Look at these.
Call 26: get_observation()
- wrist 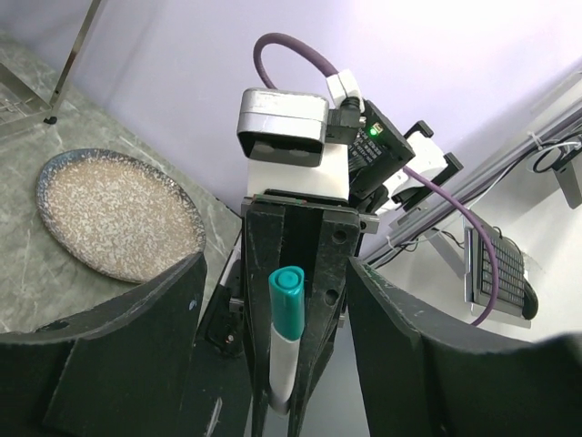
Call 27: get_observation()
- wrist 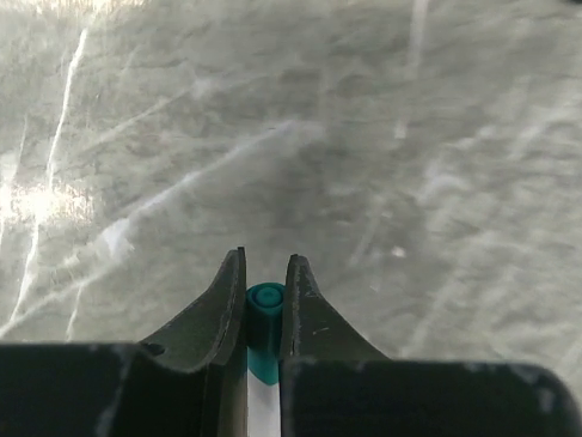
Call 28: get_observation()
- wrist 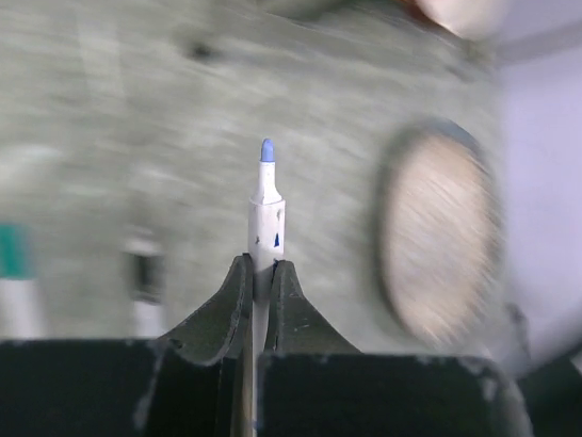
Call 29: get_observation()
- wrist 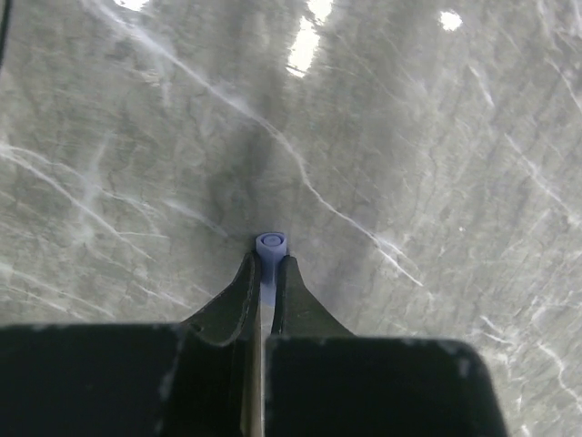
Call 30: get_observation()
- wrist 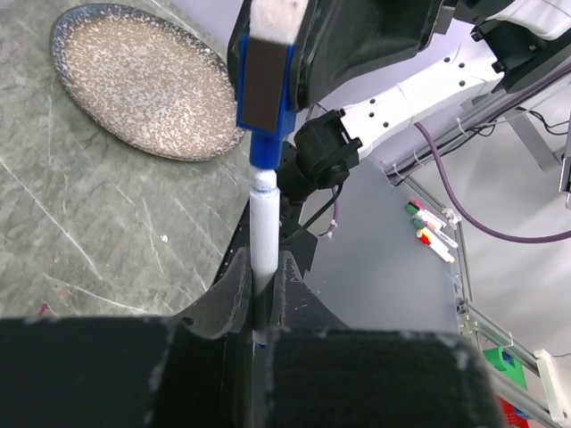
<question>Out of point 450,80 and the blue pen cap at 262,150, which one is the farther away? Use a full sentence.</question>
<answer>Of the two, point 450,80 and the blue pen cap at 262,150, the farther is point 450,80.</answer>
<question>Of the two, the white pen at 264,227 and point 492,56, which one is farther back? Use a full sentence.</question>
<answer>Of the white pen at 264,227 and point 492,56, the more distant from the viewpoint is point 492,56.</answer>
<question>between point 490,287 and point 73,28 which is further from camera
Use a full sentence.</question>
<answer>For point 490,287 versus point 73,28, the deeper object is point 490,287.</answer>
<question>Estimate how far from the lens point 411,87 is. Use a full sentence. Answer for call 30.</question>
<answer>Measured from the camera, point 411,87 is 42.9cm away.</answer>
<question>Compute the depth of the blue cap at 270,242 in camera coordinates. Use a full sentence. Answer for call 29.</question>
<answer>The camera is separated from the blue cap at 270,242 by 14.2cm.</answer>
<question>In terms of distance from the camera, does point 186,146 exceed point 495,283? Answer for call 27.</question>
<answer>no</answer>
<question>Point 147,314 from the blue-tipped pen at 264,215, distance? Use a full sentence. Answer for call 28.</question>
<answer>The segment joining point 147,314 and the blue-tipped pen at 264,215 has a length of 17.6cm.</answer>
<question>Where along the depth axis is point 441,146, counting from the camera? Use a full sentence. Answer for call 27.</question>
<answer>Measured from the camera, point 441,146 is 20.0cm away.</answer>
